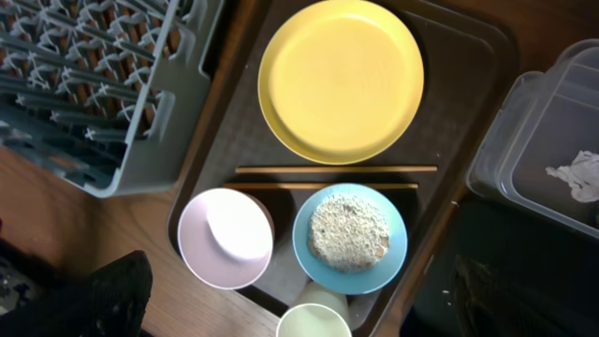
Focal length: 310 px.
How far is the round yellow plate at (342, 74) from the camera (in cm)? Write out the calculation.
Physical size: about 18.6 cm
Edge pixels: (258, 82), (422, 82)
Size in pixels = 422 - 258 = 164 px
Depth = focal length * physical size / size in pixels = 310 * 18.6 / 164 = 35.2 cm
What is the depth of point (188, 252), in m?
0.373
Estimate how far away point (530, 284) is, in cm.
32.6
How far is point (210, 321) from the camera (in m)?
0.419
